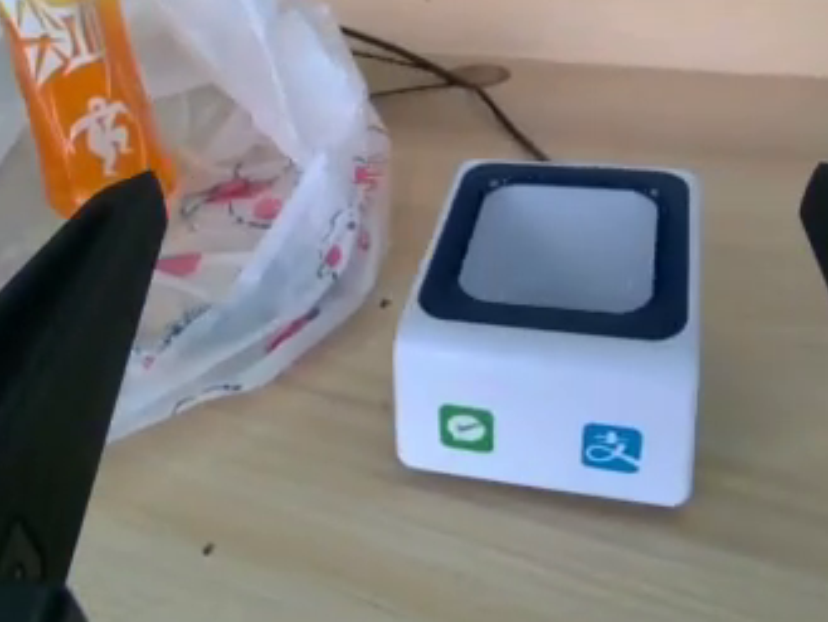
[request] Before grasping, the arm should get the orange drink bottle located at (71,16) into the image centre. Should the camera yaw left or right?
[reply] Left.
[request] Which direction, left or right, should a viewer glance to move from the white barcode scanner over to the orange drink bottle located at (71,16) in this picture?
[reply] Left.
